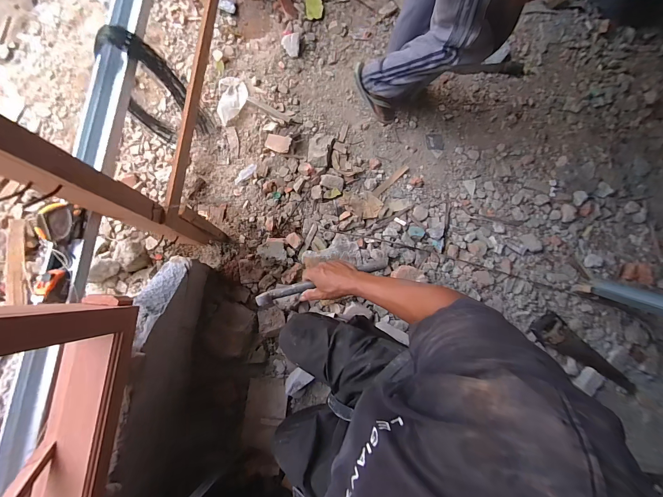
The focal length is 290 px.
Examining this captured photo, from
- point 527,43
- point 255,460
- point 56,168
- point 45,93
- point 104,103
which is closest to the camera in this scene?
point 56,168

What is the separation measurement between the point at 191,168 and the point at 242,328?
2.240 feet

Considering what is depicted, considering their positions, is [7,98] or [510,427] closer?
[510,427]

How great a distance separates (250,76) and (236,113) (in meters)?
0.188

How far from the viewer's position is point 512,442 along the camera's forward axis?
0.183m

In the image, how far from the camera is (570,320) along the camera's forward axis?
1.189 meters

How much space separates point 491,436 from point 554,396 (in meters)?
0.055

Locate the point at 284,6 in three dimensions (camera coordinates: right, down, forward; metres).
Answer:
(-0.215, -1.097, 1.337)

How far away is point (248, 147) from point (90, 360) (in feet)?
3.106

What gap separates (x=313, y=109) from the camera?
50.31 inches

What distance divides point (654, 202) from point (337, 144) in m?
1.580

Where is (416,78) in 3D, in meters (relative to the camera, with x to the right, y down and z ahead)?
(0.293, -0.585, 1.007)

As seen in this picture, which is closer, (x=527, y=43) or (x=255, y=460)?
(x=255, y=460)

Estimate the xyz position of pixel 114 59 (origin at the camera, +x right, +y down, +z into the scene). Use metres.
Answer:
(-0.529, -0.459, 0.720)

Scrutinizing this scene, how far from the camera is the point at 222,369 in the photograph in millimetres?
1072

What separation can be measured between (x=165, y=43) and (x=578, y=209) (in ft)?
6.449

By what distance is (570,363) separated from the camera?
1.159 m

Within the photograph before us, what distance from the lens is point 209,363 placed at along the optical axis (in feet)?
3.453

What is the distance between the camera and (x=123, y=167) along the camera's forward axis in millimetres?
1175

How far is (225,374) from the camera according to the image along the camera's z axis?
1074 millimetres

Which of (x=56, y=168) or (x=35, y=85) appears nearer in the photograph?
(x=56, y=168)

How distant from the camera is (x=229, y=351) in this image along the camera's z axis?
107.6 cm

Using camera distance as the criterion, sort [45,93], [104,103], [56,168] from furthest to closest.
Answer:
[45,93]
[104,103]
[56,168]
